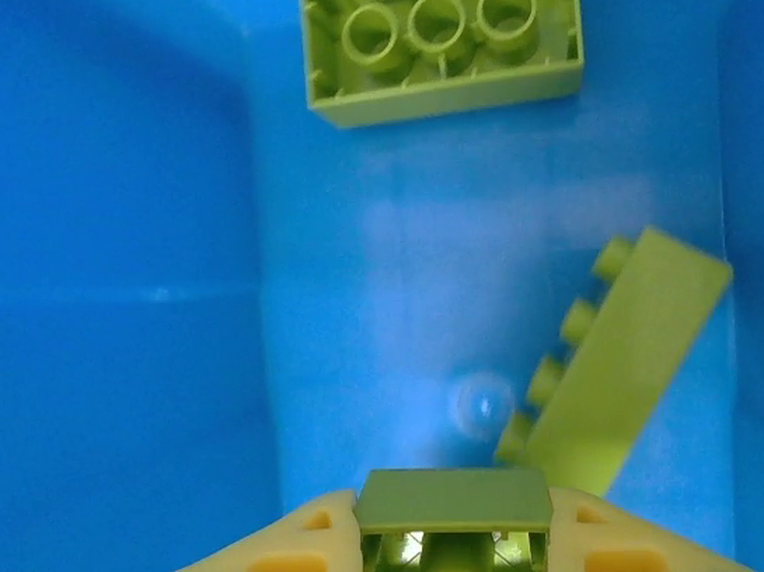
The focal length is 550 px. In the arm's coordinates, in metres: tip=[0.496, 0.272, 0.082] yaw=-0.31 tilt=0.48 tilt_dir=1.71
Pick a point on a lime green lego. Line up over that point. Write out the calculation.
Lime green lego: at (452, 506)
Going straight down, the gripper lands at: (452, 524)
Error right in the picture ≈ 0.002 m
Error up in the picture ≈ 0.007 m
Picture right, in the arm's axes = (cos(yaw), sin(yaw)) = (cos(-0.31), sin(-0.31)) = (0.952, -0.305)
Picture up, in the arm's axes = (-sin(yaw), cos(yaw)) = (0.305, 0.952)
Move = error right · picture right + error up · picture up = 0.002 · (0.952, -0.305) + 0.007 · (0.305, 0.952) = (0.004, 0.006) m
New position = tip + move = (0.496, 0.272) + (0.004, 0.006) = (0.500, 0.278) m
Length of the move = √(0.004² + 0.006²) = 0.007 m
Lined up to begin with (within 0.02 m)? 0.007 < 0.02, so yes
